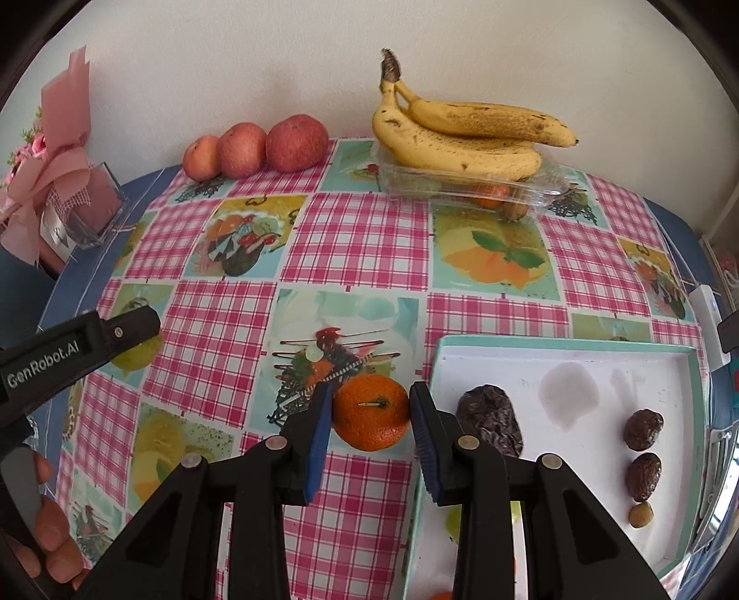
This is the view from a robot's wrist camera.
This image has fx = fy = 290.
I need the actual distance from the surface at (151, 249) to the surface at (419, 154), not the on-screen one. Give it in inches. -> about 12.8 in
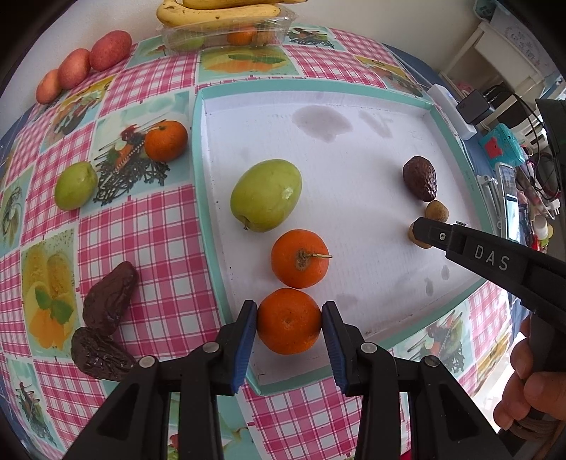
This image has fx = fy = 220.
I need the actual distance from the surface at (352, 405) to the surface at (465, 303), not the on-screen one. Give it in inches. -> about 6.4 in
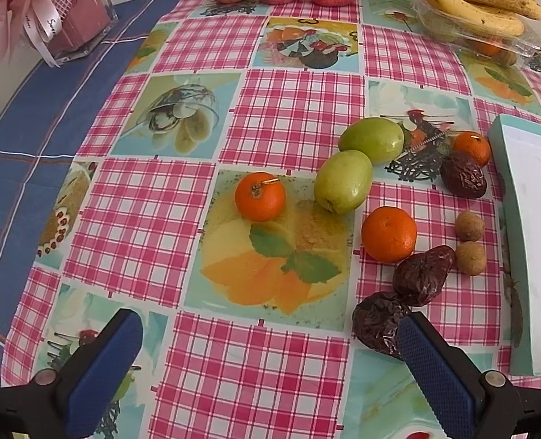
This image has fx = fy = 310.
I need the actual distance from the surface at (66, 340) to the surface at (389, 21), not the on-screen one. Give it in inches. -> about 20.1 in
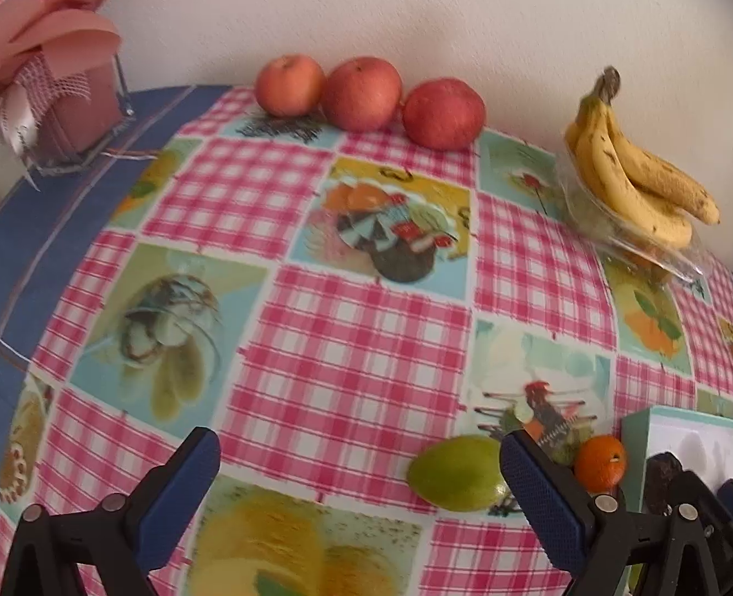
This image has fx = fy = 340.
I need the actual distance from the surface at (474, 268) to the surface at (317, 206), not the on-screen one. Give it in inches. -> about 4.5 in
